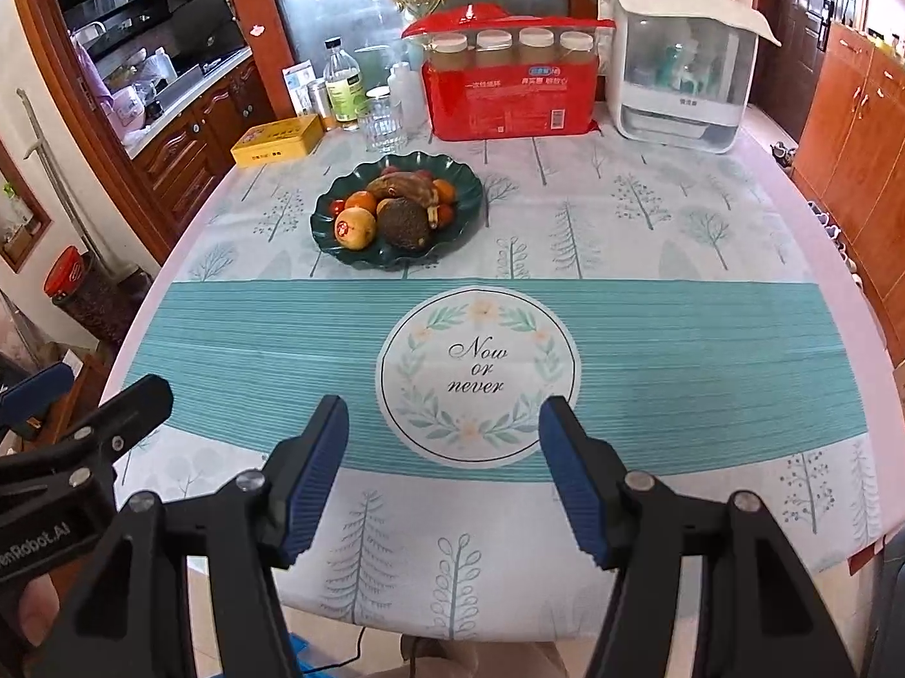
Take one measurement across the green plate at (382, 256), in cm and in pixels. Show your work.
Physical size ≈ 24.4 cm
Edge pixels: (311, 232), (481, 185)
Size in pixels = √((481 - 311)² + (232 - 185)²) = 176 px
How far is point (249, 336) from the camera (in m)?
0.448
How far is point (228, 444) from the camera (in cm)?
36.0
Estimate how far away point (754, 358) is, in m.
0.336
